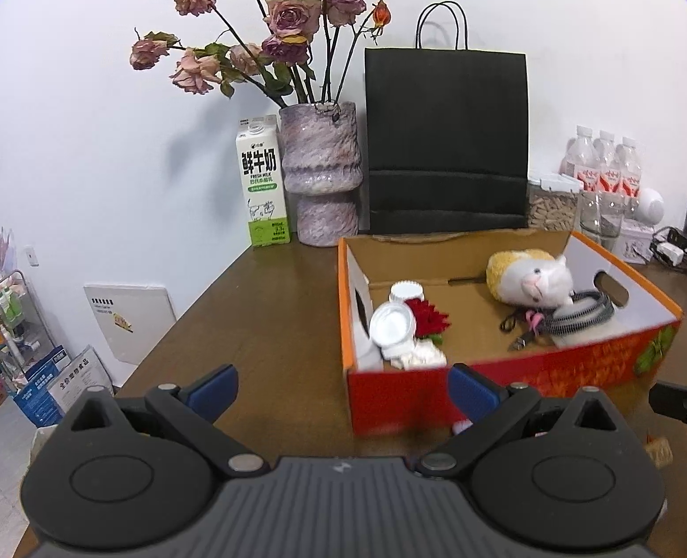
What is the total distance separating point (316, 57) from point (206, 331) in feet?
1.65

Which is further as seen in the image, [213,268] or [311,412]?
[213,268]

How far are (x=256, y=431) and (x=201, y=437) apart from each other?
18.8 centimetres

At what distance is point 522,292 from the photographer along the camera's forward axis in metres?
0.29

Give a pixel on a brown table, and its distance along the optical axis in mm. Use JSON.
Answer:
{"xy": [267, 308], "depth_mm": 396}

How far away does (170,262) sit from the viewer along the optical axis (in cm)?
77.7

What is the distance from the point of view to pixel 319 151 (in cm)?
47.3

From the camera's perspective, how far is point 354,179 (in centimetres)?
50.8

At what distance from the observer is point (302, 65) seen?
395 mm

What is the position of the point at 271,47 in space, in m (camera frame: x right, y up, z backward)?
(-0.092, 0.298, -0.339)

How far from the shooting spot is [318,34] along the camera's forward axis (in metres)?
0.48

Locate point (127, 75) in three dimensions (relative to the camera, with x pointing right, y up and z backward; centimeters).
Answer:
(-52.5, 49.9, -55.9)

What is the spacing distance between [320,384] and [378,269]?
174 millimetres

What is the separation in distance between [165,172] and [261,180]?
1.028 ft

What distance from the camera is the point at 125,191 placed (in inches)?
27.75

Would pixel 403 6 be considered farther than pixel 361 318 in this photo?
Yes

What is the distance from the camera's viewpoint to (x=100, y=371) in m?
1.08

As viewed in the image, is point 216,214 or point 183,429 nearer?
point 183,429
